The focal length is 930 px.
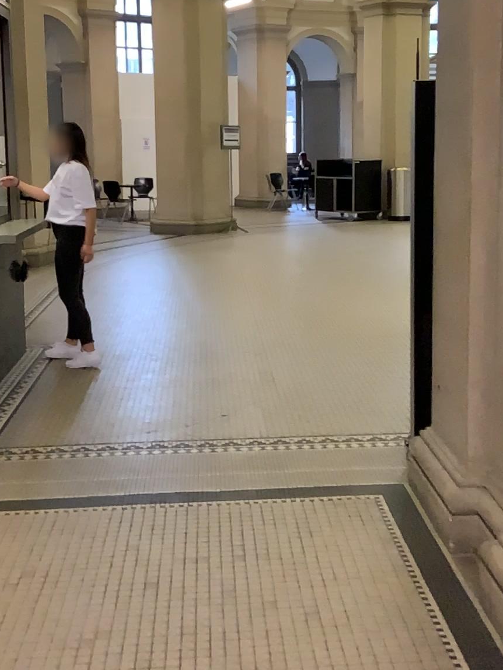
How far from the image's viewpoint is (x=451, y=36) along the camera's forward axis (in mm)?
3532

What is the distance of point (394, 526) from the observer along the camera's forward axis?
3.78 metres

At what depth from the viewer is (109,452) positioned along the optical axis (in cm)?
465

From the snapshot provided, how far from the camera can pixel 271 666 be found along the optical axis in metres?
2.80

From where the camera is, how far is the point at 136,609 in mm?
3143

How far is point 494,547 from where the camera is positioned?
299 centimetres

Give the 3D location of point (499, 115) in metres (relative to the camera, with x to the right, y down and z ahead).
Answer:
(0.89, -0.79, 3.27)

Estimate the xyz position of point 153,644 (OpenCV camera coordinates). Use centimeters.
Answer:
(-30, 94, 293)

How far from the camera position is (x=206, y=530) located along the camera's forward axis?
3763 mm

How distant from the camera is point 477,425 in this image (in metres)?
3.61

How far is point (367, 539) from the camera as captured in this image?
365 cm
